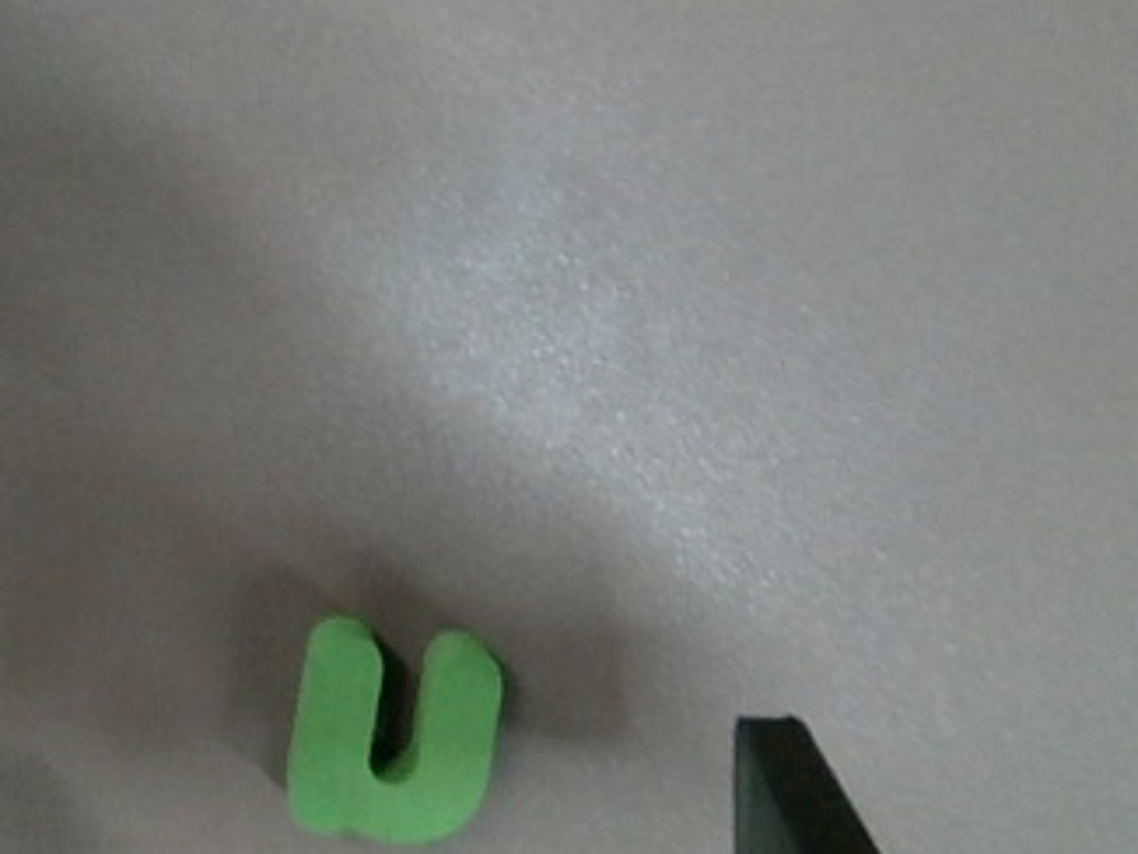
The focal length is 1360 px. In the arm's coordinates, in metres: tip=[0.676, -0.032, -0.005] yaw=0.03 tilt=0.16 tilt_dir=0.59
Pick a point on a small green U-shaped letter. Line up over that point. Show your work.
Small green U-shaped letter: pixel (341, 736)
Spot straight below the gripper: (339, 747)
Error right in the picture ≈ 0.000 m
Error up in the picture ≈ 0.003 m
Picture right, in the arm's axes = (cos(yaw), sin(yaw)) = (cos(0.03), sin(0.03)) = (1.000, 0.030)
Picture up, in the arm's axes = (-sin(yaw), cos(yaw)) = (-0.030, 1.000)
Move = error right × picture right + error up × picture up = 0.000 × (1.000, 0.030) + 0.003 × (-0.030, 1.000) = (0.000, 0.003) m
New position = tip + move = (0.676, -0.032) + (0.000, 0.003) = (0.676, -0.029) m
Distance to move = √(0.000² + 0.003²) = 0.003 m
Already lined up (within 0.02 m)? 0.003 < 0.02, so yes
